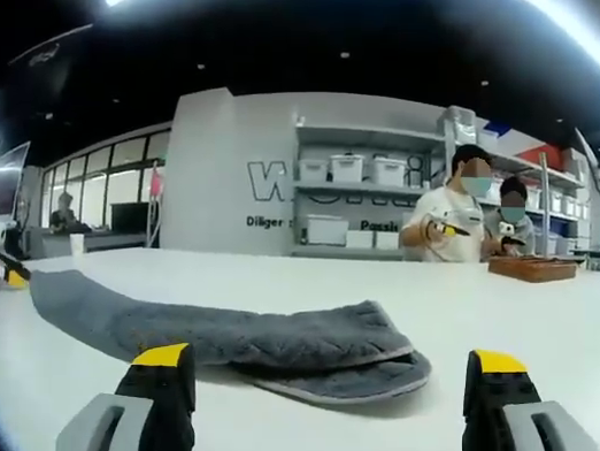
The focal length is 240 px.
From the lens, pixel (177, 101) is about 2.84 m away.
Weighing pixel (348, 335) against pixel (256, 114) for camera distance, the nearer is pixel (348, 335).
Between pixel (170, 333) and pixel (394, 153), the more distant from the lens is pixel (394, 153).
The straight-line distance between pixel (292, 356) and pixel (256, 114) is 3.10 m.
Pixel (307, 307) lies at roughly 0.38 m from the camera.
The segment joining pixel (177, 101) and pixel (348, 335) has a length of 3.71 m.
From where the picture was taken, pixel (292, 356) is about 0.17 m away.
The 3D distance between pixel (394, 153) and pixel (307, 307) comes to 2.71 m.
